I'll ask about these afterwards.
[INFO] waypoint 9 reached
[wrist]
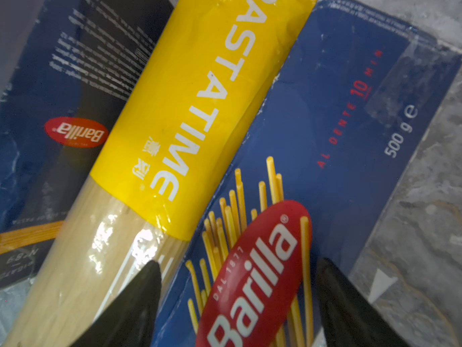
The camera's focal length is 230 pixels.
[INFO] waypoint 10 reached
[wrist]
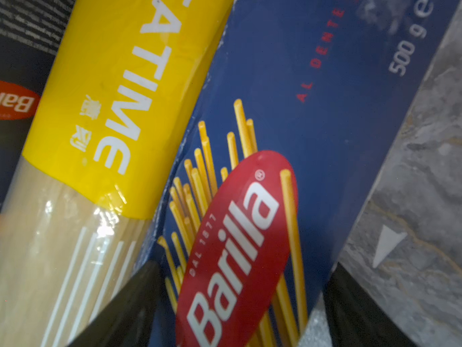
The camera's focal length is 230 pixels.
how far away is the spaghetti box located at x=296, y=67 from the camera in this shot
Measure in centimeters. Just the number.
7.1
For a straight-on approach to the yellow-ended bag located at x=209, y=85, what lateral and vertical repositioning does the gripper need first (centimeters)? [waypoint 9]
left 1.4 / up 5.8
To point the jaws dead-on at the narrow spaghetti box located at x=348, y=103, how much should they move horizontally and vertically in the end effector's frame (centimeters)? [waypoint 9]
right 5.0 / up 5.8
